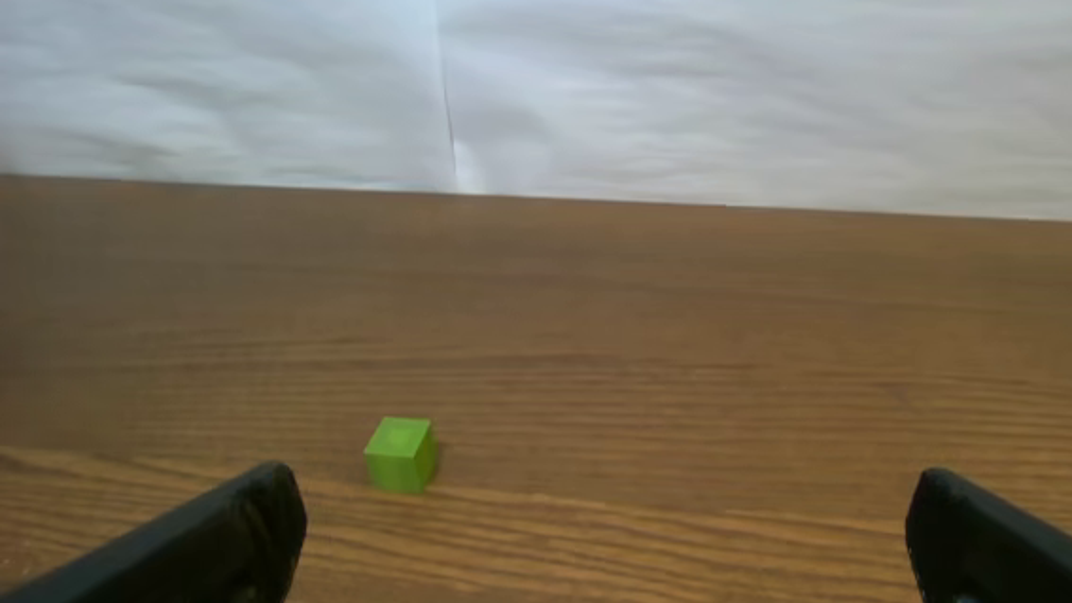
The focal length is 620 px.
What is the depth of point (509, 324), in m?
0.45
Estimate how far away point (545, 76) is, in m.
0.58
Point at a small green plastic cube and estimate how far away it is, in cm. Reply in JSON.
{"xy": [401, 448], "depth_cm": 30.8}
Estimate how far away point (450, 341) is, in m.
0.43
